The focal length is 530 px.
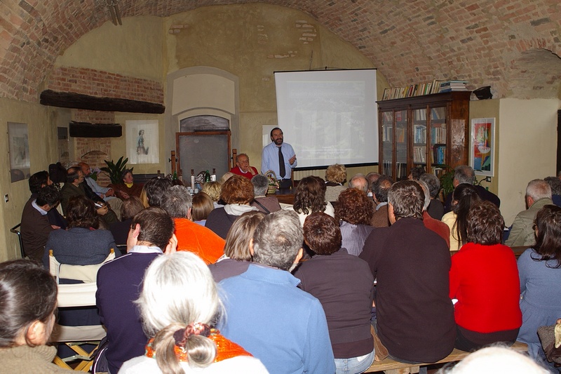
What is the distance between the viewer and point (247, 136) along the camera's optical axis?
1161cm

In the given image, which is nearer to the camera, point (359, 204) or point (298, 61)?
point (359, 204)

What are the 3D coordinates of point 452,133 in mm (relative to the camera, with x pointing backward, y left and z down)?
(-8680, -2813, -871)

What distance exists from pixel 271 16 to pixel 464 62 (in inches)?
179

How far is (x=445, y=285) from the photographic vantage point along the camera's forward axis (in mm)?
2963

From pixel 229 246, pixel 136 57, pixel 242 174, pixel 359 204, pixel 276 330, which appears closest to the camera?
pixel 276 330

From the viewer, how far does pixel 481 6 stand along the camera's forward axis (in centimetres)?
742

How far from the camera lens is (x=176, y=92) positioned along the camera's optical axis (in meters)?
11.4

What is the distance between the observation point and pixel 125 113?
35.5ft

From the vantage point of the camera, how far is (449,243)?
179 inches

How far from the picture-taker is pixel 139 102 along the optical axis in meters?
10.5

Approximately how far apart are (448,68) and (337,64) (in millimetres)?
3041

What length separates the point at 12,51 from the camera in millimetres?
6277

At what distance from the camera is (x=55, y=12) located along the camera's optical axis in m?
6.85

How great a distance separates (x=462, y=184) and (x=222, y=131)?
749cm

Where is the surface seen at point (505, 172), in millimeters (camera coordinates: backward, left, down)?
(-8281, -3515, -230)

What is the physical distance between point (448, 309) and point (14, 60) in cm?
590

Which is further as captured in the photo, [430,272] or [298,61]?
[298,61]

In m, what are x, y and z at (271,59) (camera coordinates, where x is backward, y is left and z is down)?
(-11.49, 0.20, -2.76)

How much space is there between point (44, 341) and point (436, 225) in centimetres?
316

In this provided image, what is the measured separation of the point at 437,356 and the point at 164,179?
97.0 inches

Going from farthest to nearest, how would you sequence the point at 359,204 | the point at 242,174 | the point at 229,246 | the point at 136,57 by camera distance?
1. the point at 136,57
2. the point at 242,174
3. the point at 359,204
4. the point at 229,246

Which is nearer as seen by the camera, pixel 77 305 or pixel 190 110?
pixel 77 305
